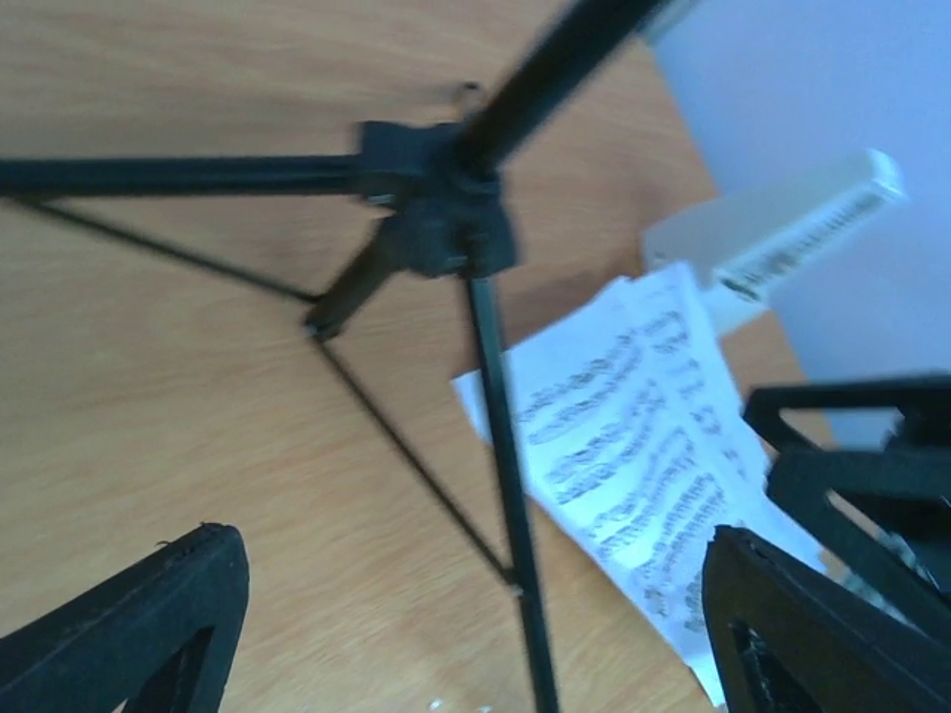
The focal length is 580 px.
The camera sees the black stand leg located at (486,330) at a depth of 21.2 cm.
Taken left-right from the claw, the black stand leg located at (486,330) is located 0.3 cm right.
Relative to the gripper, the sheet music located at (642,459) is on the right.
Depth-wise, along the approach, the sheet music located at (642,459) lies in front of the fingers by 28.1 cm.
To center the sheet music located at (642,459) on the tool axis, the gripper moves 12.1 cm right and 18.6 cm down.
